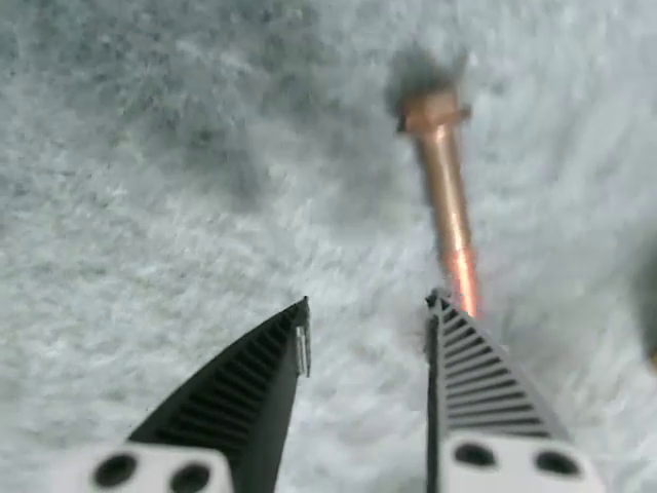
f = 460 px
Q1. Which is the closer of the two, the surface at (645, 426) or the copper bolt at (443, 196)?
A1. the copper bolt at (443, 196)

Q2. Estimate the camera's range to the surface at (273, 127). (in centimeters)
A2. 13.8 cm

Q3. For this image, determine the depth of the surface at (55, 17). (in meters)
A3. 0.127 m

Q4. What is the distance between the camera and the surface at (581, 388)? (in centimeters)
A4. 17.1 cm

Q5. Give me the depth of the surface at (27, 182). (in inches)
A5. 5.5 in

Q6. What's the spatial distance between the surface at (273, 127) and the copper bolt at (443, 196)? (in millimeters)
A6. 55 mm

